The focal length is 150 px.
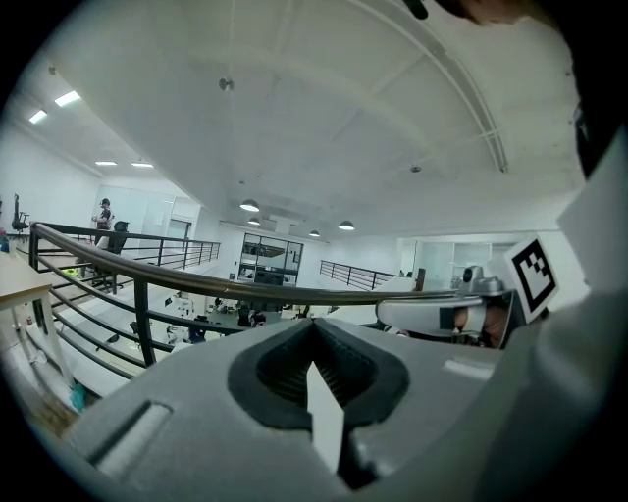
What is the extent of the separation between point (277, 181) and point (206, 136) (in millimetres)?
2650

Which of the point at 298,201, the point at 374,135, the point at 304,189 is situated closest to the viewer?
the point at 374,135

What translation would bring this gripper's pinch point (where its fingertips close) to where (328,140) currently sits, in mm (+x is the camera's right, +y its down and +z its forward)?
(341, -2452, 2767)

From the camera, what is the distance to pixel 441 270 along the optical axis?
14.269 ft

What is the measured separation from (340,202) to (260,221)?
4067 millimetres

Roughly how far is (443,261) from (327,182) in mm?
4998

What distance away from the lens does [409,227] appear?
403.1cm

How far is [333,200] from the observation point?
5.522 m

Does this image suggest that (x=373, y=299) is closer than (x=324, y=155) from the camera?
Yes

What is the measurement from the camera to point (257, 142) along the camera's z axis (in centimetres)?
301.1

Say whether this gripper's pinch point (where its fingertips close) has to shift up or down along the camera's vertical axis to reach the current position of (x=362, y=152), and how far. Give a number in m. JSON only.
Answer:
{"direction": "up", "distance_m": 2.283}

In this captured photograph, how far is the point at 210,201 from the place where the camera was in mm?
4132

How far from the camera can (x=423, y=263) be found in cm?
498.2

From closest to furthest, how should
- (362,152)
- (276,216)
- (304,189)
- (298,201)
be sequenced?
(362,152)
(304,189)
(298,201)
(276,216)

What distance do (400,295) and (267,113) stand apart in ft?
11.750

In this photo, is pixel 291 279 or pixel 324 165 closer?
pixel 324 165

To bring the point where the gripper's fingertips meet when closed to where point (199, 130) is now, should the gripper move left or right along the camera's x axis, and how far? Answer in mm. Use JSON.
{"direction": "left", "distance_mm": 2269}

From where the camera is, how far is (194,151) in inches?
89.71

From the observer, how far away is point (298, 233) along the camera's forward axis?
24.699 feet

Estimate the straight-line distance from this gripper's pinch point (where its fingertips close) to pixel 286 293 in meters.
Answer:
0.603

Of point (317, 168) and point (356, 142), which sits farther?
point (317, 168)

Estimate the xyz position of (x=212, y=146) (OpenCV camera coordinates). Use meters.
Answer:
(-2.456, -2.490, 2.797)

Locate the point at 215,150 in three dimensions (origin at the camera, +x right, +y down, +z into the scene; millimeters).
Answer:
(-2535, -2546, 3039)

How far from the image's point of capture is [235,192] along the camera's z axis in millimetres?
5525

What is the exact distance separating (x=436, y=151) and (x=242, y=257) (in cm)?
849.0

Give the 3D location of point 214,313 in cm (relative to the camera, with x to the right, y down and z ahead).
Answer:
(-509.2, 341.1, 649.5)

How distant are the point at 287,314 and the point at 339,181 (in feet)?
22.467
